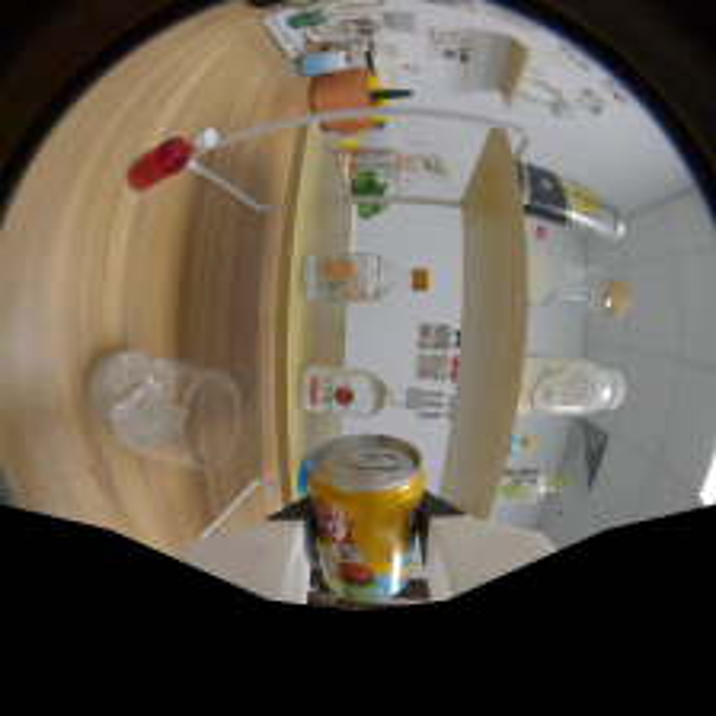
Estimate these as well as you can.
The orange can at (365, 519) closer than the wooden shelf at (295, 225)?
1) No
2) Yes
2) Yes
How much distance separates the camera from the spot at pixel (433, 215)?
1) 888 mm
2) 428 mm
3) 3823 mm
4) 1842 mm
4) 1842 mm
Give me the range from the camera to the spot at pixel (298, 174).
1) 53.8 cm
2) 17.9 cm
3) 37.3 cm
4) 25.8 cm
2) 17.9 cm
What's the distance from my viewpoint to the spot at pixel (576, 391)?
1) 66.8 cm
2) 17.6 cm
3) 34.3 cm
2) 17.6 cm
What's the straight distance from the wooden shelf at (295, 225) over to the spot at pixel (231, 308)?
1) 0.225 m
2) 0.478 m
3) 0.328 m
1) 0.225 m
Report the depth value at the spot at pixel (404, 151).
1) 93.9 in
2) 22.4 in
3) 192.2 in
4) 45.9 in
4) 45.9 in
